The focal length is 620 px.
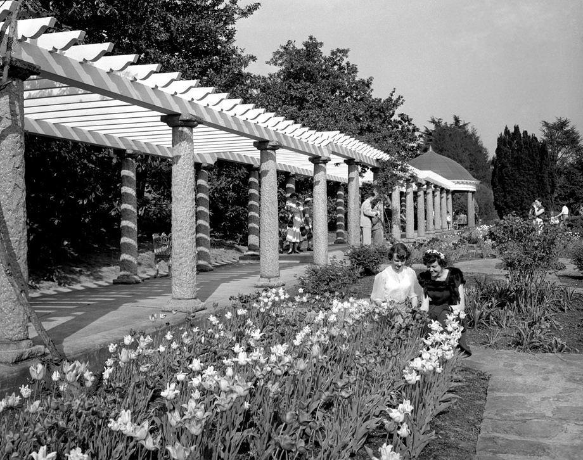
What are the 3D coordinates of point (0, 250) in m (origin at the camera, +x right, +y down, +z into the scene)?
(-2.08, 0.15, 4.42)

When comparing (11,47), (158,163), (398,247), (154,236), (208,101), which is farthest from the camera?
(158,163)

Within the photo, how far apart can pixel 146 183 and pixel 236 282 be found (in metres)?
6.06

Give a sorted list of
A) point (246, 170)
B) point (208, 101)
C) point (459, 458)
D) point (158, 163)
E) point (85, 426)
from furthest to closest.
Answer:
point (246, 170) > point (158, 163) > point (208, 101) > point (459, 458) > point (85, 426)

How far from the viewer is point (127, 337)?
3.61m

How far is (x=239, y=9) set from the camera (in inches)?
716

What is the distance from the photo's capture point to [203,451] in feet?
8.52

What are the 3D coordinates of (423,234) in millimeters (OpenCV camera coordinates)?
(5119, 184, 23953)

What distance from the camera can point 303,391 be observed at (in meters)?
3.54

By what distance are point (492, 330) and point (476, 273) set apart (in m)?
4.36

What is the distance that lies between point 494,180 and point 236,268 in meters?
27.5

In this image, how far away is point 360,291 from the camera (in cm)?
1010

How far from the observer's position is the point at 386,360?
4.22 meters

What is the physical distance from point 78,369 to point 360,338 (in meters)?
2.69

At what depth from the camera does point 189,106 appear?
741cm

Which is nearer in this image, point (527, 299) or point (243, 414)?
point (243, 414)

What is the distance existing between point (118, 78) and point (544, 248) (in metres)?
6.15

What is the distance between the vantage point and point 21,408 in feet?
9.23

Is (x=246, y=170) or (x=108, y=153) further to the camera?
(x=246, y=170)

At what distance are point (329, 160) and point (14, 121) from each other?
7972 millimetres

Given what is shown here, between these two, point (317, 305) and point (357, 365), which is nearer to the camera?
point (357, 365)

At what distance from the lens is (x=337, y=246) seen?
19156mm

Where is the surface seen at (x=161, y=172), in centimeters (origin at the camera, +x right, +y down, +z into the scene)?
(-327, -146, 1561)
